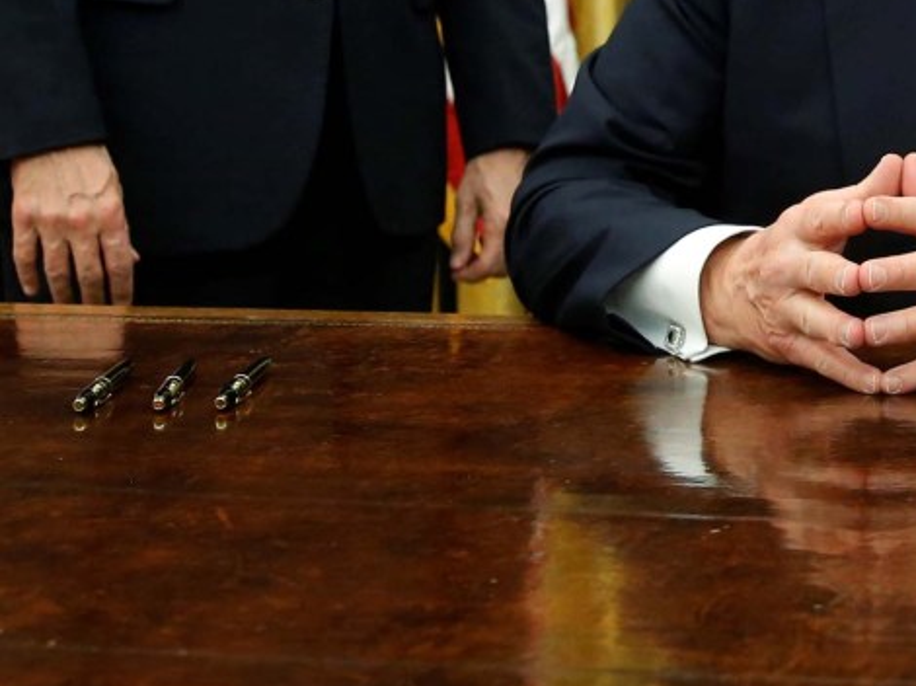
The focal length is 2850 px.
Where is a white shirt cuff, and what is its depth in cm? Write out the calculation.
Location: (673, 295)
Opposite edges: (649, 342), (706, 227)
Size in pixels = sqrt((706 - 649)^2 + (342 - 227)^2) = 128 px
True size ≈ 7.5 cm
Depth = focal length * true size / size in pixels = 2850 * 7.5 / 128 = 167.0 cm
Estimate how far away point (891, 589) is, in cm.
121.6
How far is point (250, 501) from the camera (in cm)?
132.7
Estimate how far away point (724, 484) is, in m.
1.35
